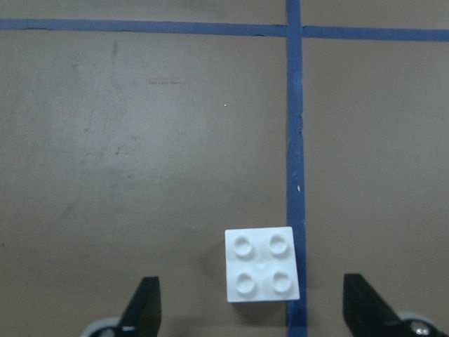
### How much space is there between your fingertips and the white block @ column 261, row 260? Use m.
approx. 0.021 m

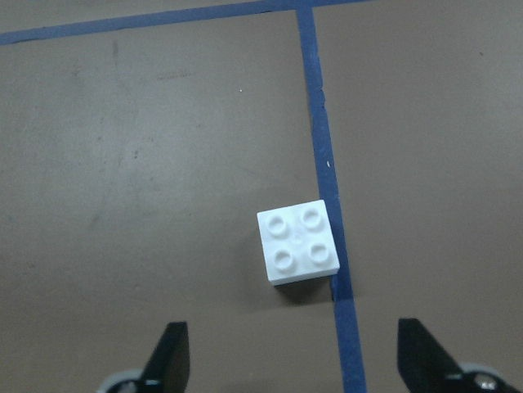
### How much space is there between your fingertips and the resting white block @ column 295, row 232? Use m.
approx. 0.043 m

